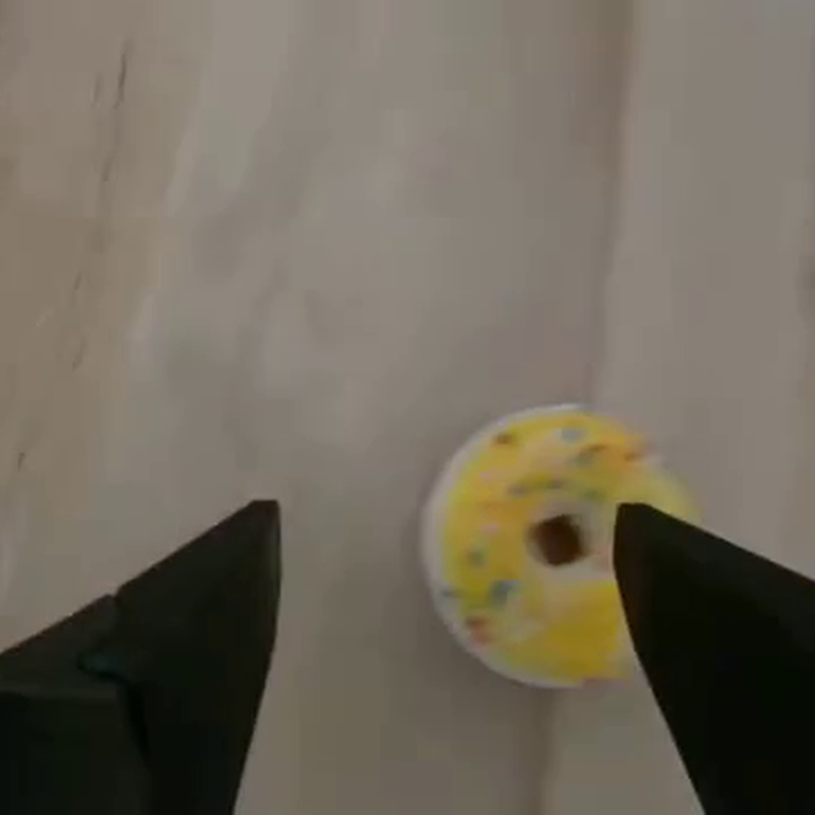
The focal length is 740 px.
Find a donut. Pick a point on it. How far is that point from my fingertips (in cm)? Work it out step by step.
Where the fingertips would meet: pixel (454, 543), depth ≈ 11.0 cm
Donut: pixel (544, 474), depth ≈ 13.5 cm
Ahead = object depth - fingertip depth = 13.5 - 11.0 = 2.5 cm
Right of the fingertips ≈ 1.9 cm
Down from the fingertips ≈ -0.8 cm
Straight-line distance = √(ahead² + right² + down²) = √(2.5² + 1.9² + (-0.8)²) = 3.2 cm
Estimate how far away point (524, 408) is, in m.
0.154
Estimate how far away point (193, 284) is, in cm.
14.8
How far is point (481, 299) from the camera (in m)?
0.157
